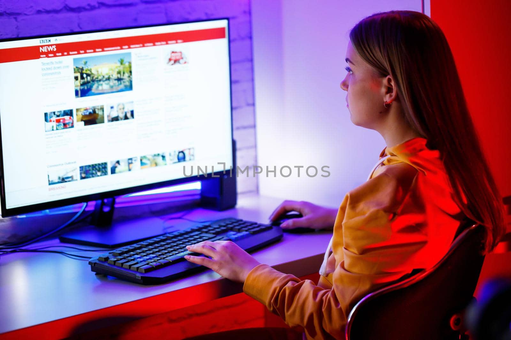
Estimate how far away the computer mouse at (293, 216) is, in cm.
283.5
